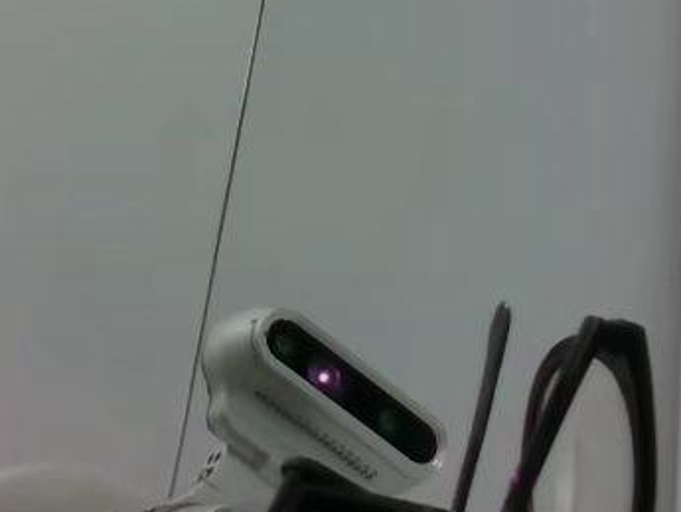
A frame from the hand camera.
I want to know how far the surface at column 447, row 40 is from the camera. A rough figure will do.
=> 96cm
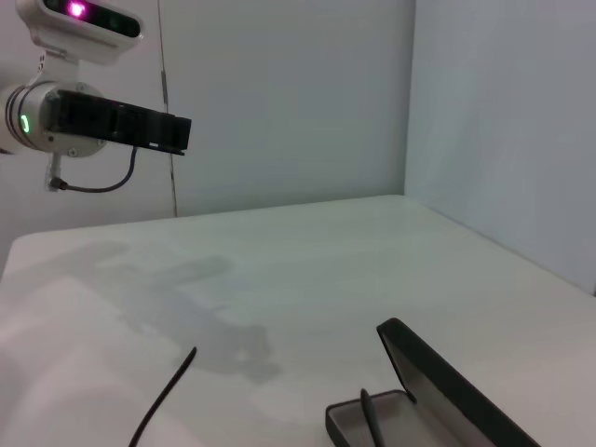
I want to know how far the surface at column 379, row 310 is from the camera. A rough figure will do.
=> 61cm
